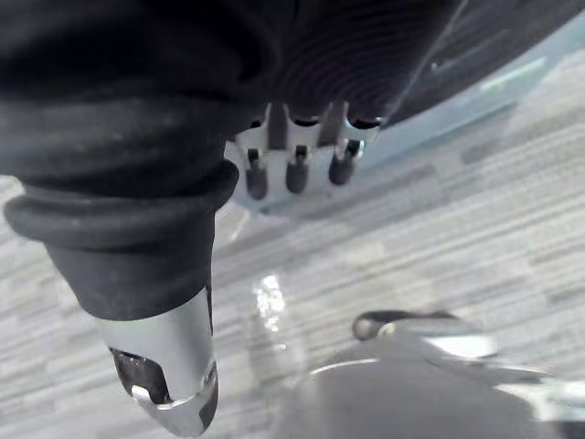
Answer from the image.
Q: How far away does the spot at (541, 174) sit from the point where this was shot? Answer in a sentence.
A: The spot at (541, 174) is at a depth of 533 millimetres.
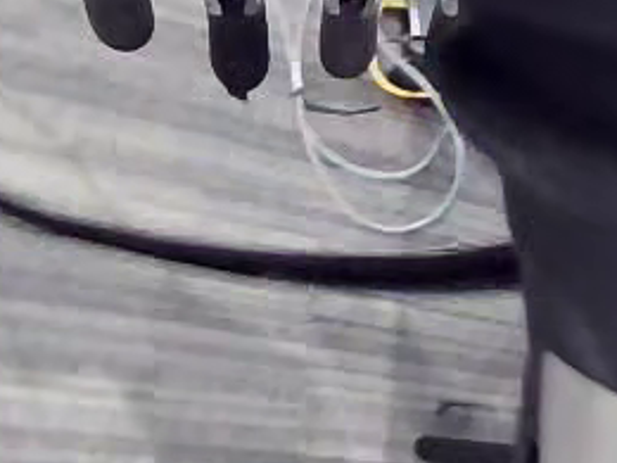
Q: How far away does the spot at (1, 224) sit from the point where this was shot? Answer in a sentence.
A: The spot at (1, 224) is at a depth of 583 millimetres.
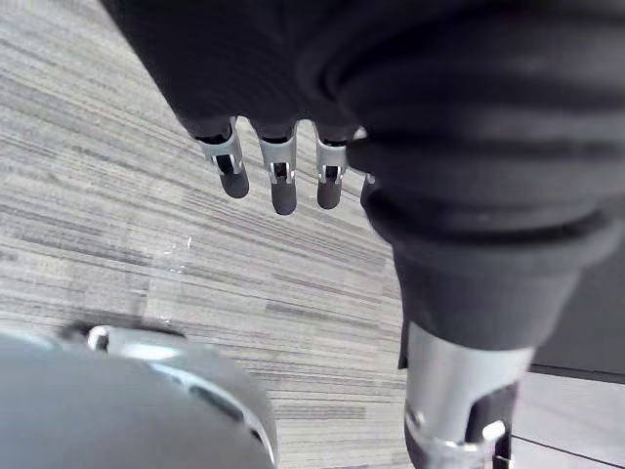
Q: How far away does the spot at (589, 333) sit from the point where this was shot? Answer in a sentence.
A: The spot at (589, 333) is at a depth of 515 millimetres.
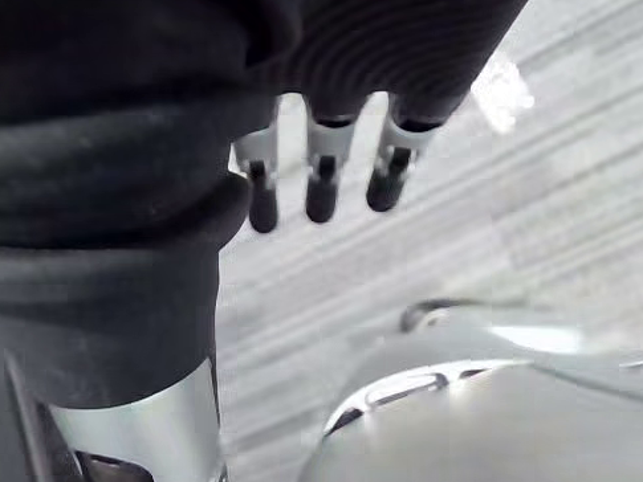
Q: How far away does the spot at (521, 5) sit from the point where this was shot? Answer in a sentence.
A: The spot at (521, 5) is at a depth of 80 millimetres.
